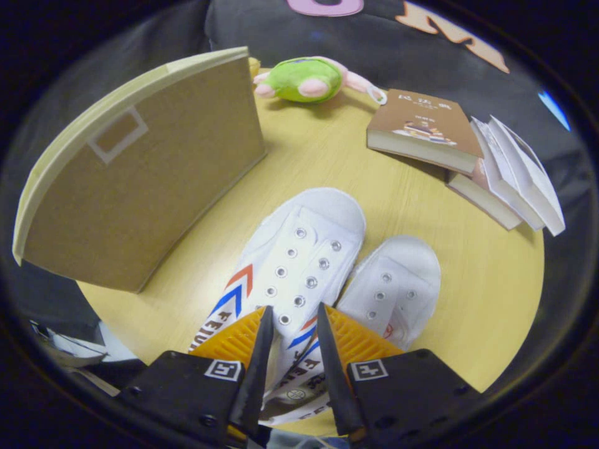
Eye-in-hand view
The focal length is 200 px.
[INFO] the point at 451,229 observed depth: 21.5 cm
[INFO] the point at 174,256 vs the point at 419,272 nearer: the point at 419,272
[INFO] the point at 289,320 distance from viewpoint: 13.5 cm
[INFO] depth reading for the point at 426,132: 21.8 cm
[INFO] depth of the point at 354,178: 25.2 cm
